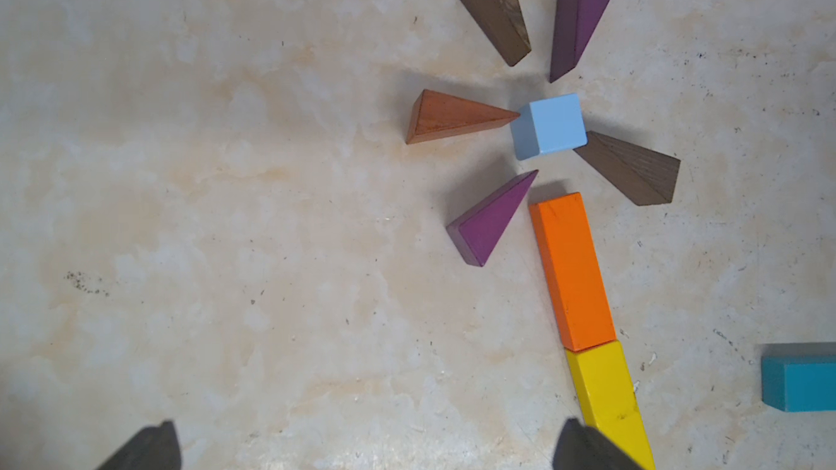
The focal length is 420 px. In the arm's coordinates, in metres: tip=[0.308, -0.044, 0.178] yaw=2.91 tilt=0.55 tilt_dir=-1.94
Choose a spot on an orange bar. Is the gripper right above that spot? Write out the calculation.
Orange bar: pixel (562, 223)
Going straight down, the gripper lands at: (331, 310)
Offset right in the picture ≈ 0.140 m
Offset up in the picture ≈ 0.051 m
Picture right, in the arm's axes = (cos(yaw), sin(yaw)) = (cos(2.91), sin(2.91)) = (-0.973, 0.230)
Picture up, in the arm's axes = (-sin(yaw), cos(yaw)) = (-0.230, -0.973)
Move = offset right * picture right + offset up * picture up = 0.140 * (-0.973, 0.230) + 0.051 * (-0.230, -0.973) = (-0.148, -0.017) m
Target = tip + move = (0.308, -0.044) + (-0.148, -0.017) = (0.160, -0.061) m
Length of the move = sqrt((-0.148)^2 + (-0.017)^2) = 0.149 m
Lined up (within 0.02 m)? 0.149 >= 0.02, so no
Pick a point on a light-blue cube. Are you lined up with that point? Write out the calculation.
Light-blue cube: pixel (549, 128)
Going straight down, the gripper lands at: (331, 310)
Offset right in the picture ≈ 0.124 m
Offset up in the picture ≈ 0.101 m
Picture right, in the arm's axes = (cos(yaw), sin(yaw)) = (cos(2.91), sin(2.91)) = (-0.973, 0.230)
Picture up, in the arm's axes = (-sin(yaw), cos(yaw)) = (-0.230, -0.973)
Move = offset right * picture right + offset up * picture up = 0.124 * (-0.973, 0.230) + 0.101 * (-0.230, -0.973) = (-0.144, -0.070) m
Target = tip + move = (0.308, -0.044) + (-0.144, -0.070) = (0.164, -0.114) m
Length of the move = sqrt((-0.144)^2 + (-0.070)^2) = 0.160 m
Lined up (within 0.02 m)? 0.160 >= 0.02, so no
